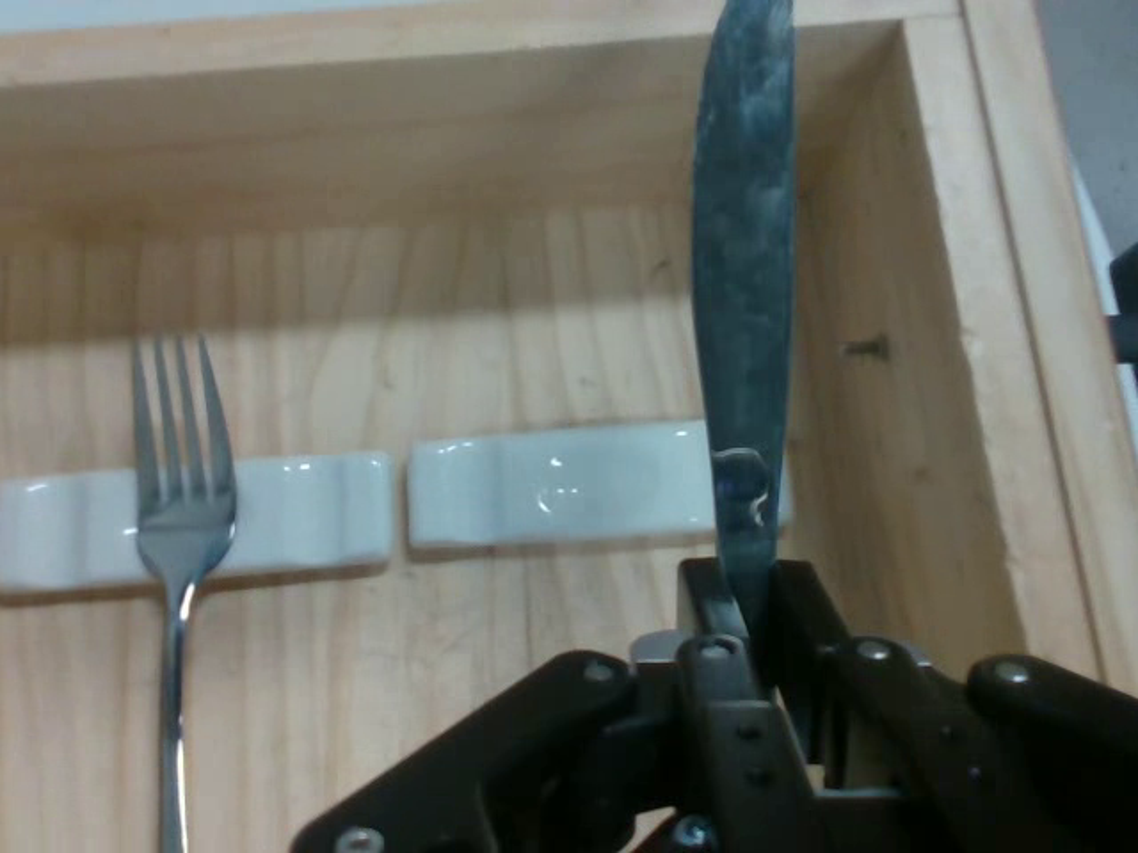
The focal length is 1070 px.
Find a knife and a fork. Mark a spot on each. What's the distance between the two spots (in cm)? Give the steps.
Knife: at (742, 302), depth ~ 16.9 cm
Fork: at (178, 535), depth ~ 31.0 cm
Gap in the image plane ~ 14.8 cm
Depth gap = 31.0 - 16.9 = 14.1 cm
Total distance = sqrt(gap in the image plane**2 + depth gap**2) = sqrt(14.8**2 + 14.1**2) = 20.4 cm
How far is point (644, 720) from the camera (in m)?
0.132
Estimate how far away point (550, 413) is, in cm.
33.4
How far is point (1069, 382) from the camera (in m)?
0.239
